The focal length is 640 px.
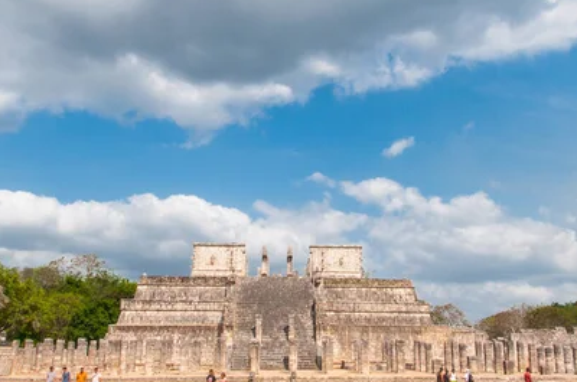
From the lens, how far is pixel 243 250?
65.5 meters

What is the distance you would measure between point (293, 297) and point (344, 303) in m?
4.01

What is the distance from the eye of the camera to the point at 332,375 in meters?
34.4

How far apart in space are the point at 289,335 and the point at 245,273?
24.0 metres

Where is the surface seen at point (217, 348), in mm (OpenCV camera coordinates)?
(-4422, 9748, 40337)

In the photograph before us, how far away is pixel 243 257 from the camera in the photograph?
6520 centimetres

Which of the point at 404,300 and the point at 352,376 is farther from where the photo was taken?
the point at 404,300

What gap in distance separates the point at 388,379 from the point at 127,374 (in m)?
14.7

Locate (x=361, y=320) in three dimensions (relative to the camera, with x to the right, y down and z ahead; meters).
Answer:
(5.28, 9.41, 46.98)

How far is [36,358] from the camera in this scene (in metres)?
37.2

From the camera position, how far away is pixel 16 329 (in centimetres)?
4727

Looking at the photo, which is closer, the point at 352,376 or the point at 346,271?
the point at 352,376

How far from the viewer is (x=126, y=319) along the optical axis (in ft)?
152

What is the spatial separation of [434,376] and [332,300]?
14902mm

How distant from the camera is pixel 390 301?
5006 centimetres

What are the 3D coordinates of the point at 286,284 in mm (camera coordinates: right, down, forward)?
(-169, 7588, 52351)

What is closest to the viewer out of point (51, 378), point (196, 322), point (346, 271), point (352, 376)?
point (51, 378)

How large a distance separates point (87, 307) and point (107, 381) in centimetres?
2402

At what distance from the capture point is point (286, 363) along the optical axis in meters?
40.4

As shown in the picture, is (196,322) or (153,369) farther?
(196,322)

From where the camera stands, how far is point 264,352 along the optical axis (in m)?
41.7

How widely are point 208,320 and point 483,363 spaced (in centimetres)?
1911

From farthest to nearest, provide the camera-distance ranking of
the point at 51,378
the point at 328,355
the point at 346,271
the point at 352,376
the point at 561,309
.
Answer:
the point at 561,309, the point at 346,271, the point at 328,355, the point at 352,376, the point at 51,378
